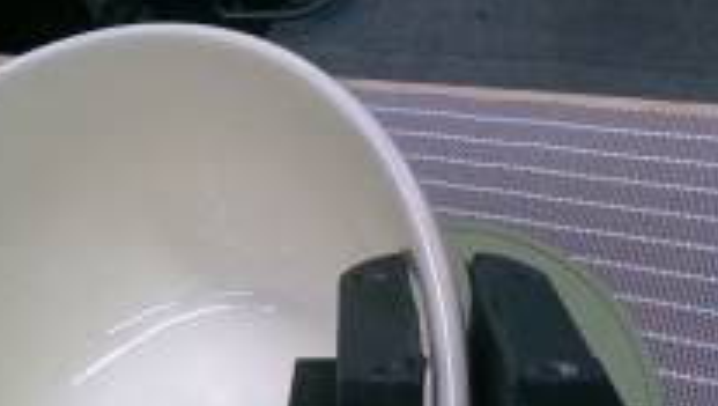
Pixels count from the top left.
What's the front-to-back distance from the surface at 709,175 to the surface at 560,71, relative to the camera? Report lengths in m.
Depth difference is 1.00 m.

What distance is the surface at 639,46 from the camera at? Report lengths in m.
Close to 1.26 m.

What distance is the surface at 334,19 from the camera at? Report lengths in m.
It's roughly 1.55 m from the lens.

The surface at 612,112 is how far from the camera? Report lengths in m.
The camera is 0.31 m from the surface at 612,112.

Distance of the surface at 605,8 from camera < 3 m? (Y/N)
Y

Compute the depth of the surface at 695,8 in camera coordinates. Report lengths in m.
I'd say 1.28 m.

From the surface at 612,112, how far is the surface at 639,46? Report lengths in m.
1.04 m or so.

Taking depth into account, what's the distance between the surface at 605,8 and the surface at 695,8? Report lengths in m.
Looks like 0.15 m.

